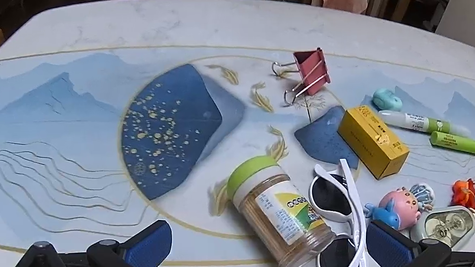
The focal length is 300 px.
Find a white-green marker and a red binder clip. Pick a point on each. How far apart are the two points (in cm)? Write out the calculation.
White-green marker: pixel (422, 124), depth ~ 33.5 cm
Red binder clip: pixel (312, 65), depth ~ 32.7 cm
Difference in the image plane ~ 15.1 cm
Depth difference = 33.5 - 32.7 = 0.8 cm
Straight-line distance = sqrt(difference in the image plane**2 + depth difference**2) = sqrt(15.1**2 + 0.8**2) = 15.1 cm
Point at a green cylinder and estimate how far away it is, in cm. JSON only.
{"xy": [463, 144], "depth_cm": 32.7}
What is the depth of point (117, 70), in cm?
33.5
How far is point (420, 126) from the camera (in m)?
0.335
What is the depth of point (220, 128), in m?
0.298
